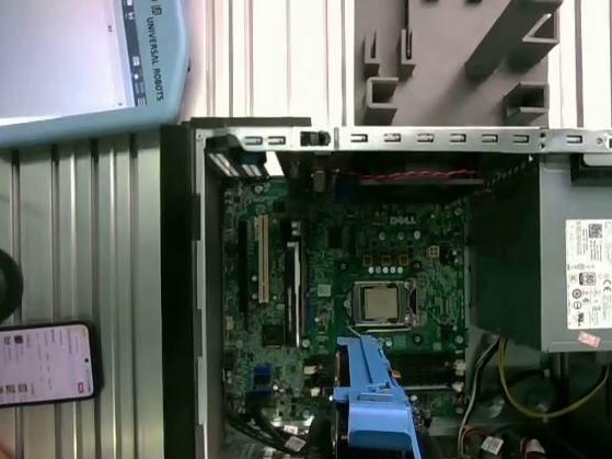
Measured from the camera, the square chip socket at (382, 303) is 43.7 centimetres away.
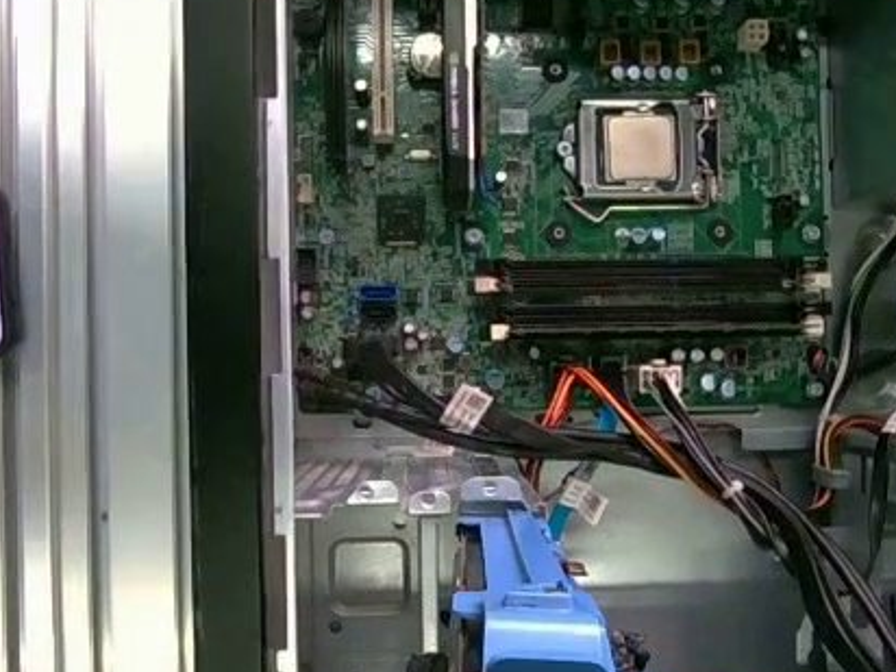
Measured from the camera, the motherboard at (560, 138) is 39.4 centimetres away.
